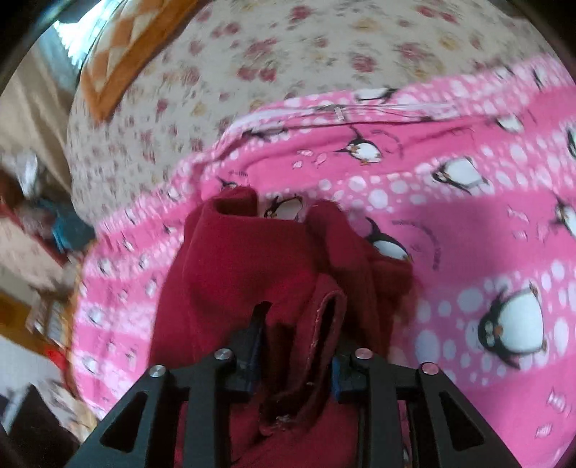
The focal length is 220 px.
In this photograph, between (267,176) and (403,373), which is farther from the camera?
(267,176)

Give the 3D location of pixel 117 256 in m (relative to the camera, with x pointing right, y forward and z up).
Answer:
(-0.470, 0.470, -0.002)

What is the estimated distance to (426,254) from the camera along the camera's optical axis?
134 millimetres

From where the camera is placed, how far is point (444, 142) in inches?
6.43

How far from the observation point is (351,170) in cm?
20.7

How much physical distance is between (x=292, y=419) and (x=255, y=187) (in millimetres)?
252

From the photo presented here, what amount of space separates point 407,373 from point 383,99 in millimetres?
228

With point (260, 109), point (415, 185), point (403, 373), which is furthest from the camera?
point (260, 109)

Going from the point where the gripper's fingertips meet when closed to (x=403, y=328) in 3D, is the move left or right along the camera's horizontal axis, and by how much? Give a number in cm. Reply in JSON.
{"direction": "right", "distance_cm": 7.0}

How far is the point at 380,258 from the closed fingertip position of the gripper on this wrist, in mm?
66

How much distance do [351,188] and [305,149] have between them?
0.074m

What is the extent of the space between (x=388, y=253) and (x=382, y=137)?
0.132 m

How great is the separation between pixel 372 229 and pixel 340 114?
124 millimetres

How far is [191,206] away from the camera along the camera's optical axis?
0.329 meters

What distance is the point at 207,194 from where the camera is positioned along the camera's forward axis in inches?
12.30

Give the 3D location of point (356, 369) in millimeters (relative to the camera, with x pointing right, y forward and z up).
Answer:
(25, 72, -42)

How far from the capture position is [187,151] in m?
0.297

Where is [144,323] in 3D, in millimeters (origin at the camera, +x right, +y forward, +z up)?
(-237, 295, -111)

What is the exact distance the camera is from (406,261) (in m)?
0.139

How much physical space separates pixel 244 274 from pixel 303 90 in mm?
227

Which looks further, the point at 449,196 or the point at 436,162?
the point at 436,162

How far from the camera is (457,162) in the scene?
0.503 feet

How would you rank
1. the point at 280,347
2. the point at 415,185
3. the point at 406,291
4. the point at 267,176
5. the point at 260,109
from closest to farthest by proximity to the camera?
1. the point at 280,347
2. the point at 406,291
3. the point at 415,185
4. the point at 260,109
5. the point at 267,176

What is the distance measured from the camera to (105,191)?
0.457m

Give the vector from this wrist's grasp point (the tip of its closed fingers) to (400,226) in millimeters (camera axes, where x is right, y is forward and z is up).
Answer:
(85, 27, 59)

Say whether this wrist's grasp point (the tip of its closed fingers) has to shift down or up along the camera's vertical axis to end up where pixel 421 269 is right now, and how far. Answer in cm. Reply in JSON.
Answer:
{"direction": "up", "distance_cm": 2.7}

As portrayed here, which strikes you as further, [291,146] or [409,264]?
[291,146]
